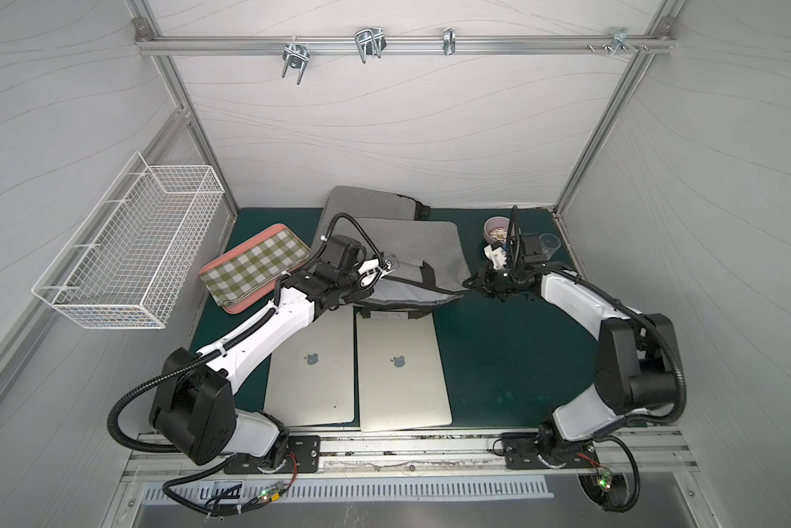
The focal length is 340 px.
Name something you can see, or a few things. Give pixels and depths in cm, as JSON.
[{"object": "clear plastic cup", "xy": [548, 242], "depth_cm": 109.7}, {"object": "white slotted cable duct", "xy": [344, 491], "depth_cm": 71.8}, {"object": "aluminium crossbar rail", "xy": [142, 46], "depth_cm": 78.3}, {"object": "green checkered cloth", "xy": [232, 280], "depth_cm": 104.1}, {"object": "white wire basket", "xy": [127, 264], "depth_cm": 69.7}]
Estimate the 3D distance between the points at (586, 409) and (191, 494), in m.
0.790
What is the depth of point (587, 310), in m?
0.552
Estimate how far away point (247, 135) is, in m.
1.028
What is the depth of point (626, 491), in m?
0.719
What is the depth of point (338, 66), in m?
0.873
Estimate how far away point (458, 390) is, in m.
0.840
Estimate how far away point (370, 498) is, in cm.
70.8
